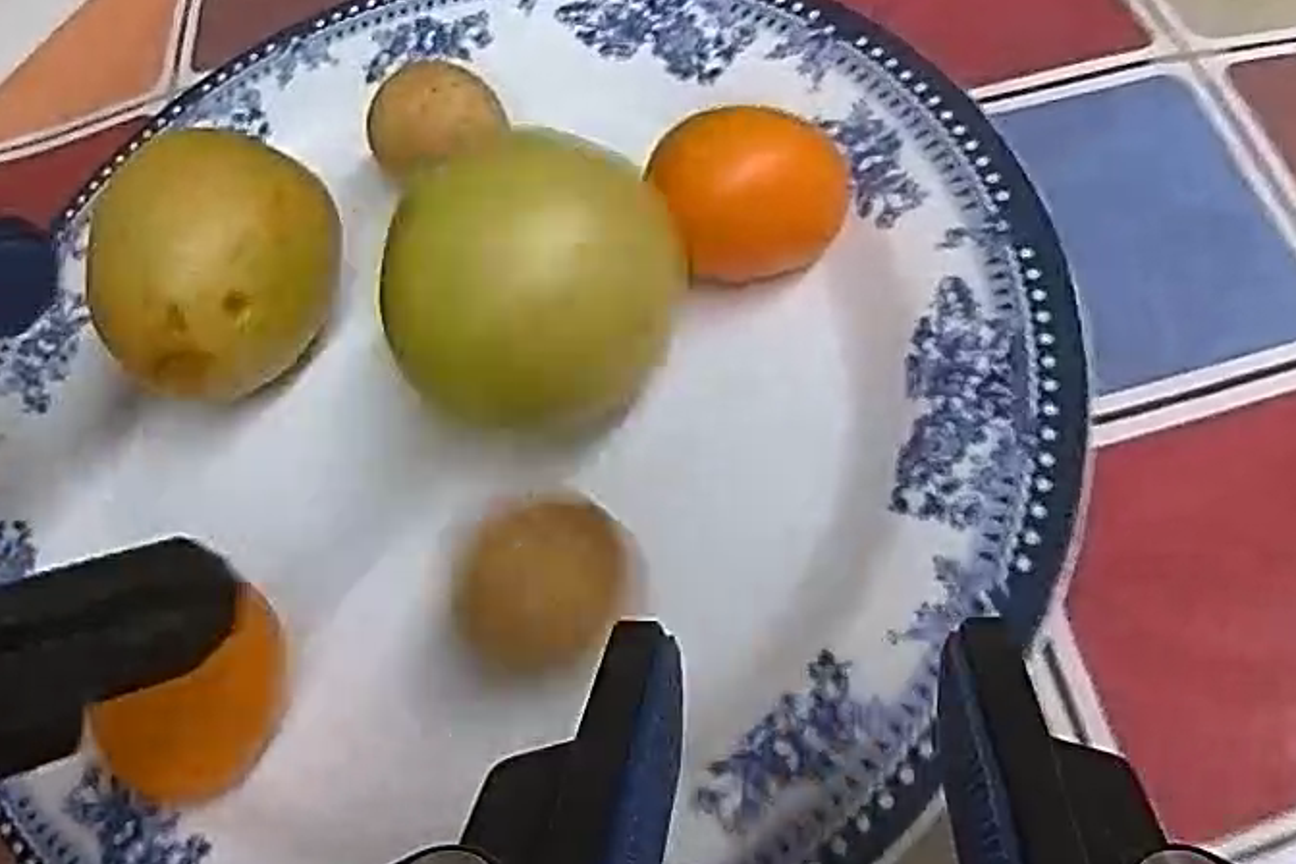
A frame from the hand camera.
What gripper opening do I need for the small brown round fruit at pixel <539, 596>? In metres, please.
0.026 metres or so.
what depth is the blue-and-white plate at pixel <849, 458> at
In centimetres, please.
Around 18.7 centimetres.
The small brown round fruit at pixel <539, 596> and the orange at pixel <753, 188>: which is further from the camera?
The orange sits farther back.
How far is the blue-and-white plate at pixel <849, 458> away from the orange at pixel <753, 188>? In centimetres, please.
That's roughly 4.7 centimetres.
